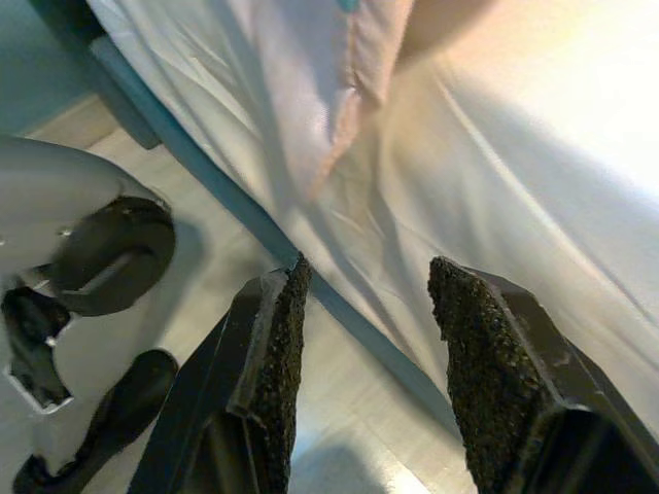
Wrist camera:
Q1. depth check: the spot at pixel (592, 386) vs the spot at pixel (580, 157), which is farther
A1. The spot at pixel (580, 157)

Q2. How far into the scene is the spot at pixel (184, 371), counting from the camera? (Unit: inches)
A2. 2.7 inches

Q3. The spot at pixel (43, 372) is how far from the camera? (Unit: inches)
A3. 13.1 inches

